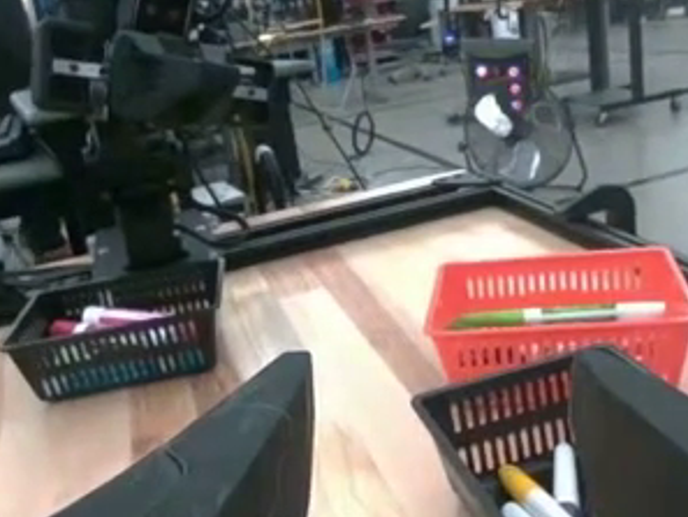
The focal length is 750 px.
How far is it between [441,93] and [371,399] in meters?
3.99

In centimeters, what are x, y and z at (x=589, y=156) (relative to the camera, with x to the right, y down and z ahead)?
(136.5, -56.6, 410.9)

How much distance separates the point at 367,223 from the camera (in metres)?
0.80

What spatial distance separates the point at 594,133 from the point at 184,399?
4446 mm

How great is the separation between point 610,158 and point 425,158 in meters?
1.09

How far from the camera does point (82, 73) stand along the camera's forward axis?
0.52 metres

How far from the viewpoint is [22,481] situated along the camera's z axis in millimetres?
461

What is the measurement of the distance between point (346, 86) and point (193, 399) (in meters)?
4.05

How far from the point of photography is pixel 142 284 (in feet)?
2.11

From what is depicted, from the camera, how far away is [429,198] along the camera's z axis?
2.760ft

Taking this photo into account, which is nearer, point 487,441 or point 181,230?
point 487,441

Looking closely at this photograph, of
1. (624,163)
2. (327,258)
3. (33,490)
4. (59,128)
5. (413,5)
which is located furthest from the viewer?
(413,5)

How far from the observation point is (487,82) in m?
3.87

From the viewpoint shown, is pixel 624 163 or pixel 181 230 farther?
pixel 624 163

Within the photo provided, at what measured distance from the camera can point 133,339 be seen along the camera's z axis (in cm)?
53.8

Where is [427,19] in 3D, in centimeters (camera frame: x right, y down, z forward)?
(48.8, -138.7, 433.1)

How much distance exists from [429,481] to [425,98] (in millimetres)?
4054

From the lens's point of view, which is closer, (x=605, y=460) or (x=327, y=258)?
(x=605, y=460)

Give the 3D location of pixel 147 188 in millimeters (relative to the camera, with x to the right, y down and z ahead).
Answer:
(-184, -66, 714)

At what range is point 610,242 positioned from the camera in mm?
631

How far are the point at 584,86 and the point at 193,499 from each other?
197.55 inches

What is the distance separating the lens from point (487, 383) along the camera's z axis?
377 mm

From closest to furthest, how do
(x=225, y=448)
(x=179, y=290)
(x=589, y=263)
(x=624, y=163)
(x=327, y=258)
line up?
1. (x=225, y=448)
2. (x=589, y=263)
3. (x=179, y=290)
4. (x=327, y=258)
5. (x=624, y=163)
